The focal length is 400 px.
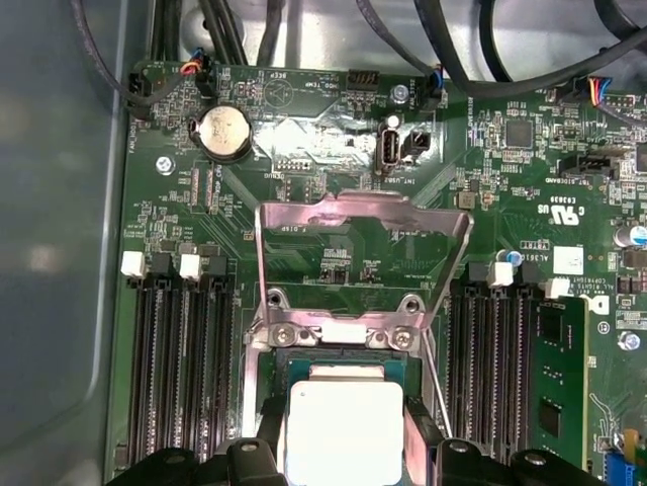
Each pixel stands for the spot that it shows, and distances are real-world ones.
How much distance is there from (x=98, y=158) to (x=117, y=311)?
0.058 metres

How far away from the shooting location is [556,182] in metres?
0.169

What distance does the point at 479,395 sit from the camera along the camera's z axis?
15.9cm

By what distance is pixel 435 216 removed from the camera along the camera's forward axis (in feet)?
0.538

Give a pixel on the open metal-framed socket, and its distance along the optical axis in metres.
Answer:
(334,325), 0.154 metres

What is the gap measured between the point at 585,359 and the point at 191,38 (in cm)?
20.3

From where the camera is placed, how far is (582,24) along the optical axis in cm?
18.7

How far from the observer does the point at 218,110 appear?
15.8cm

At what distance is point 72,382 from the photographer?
0.134m

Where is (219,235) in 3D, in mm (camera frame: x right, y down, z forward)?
(-41, -5, 161)

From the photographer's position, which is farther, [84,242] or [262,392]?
[262,392]

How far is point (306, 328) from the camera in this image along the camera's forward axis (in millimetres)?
155

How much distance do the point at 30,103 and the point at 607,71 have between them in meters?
0.228

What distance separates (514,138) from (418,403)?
11.5cm

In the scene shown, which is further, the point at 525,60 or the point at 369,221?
the point at 525,60

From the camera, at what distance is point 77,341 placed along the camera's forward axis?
136mm

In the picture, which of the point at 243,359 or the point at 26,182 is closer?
the point at 26,182

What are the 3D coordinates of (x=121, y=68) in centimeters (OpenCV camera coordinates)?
(-7.9, -7.0, 15.6)
